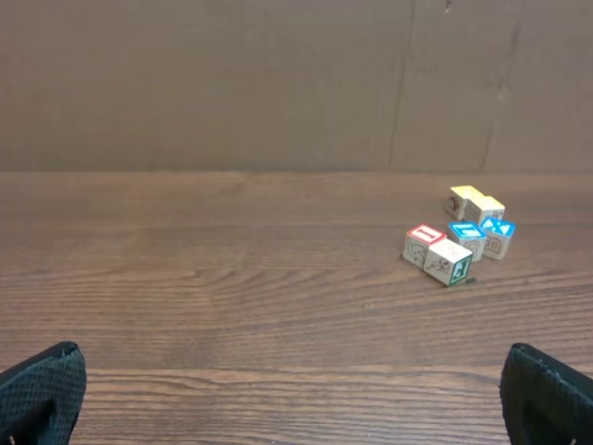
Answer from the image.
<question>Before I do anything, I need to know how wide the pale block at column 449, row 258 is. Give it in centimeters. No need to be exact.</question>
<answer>4cm</answer>
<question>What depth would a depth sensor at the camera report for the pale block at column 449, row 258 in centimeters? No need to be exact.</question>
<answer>37cm</answer>
